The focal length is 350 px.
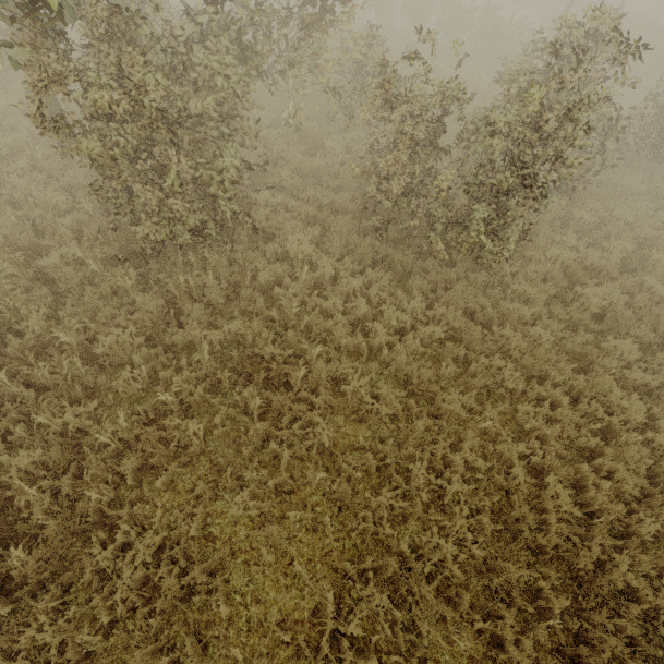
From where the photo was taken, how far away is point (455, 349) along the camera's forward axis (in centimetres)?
603

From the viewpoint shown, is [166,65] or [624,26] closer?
[166,65]

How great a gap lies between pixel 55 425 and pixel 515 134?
752 centimetres

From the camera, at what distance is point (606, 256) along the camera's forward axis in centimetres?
811

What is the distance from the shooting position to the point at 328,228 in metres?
8.29

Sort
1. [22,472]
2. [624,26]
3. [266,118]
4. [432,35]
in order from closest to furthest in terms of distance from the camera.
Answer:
[22,472] < [432,35] < [266,118] < [624,26]

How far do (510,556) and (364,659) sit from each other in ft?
6.79

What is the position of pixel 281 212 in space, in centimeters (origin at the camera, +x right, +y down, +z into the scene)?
(-114, -273, 796)

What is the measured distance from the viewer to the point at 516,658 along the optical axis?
371cm

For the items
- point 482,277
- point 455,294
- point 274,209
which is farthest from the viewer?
point 274,209

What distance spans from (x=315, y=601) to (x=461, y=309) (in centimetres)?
565

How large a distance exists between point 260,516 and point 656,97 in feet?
52.9

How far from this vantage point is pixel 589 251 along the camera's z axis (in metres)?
8.05

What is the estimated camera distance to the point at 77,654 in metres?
3.54

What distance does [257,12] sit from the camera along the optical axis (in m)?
6.04

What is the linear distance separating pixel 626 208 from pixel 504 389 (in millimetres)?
8038

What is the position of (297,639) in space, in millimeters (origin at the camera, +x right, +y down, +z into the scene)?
(-389, 3445, 3892)

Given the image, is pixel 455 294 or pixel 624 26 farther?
pixel 624 26

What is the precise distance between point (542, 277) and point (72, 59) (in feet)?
29.1

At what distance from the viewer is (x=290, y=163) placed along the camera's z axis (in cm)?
970

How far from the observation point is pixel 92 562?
13.0 ft

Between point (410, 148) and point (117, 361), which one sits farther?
point (410, 148)
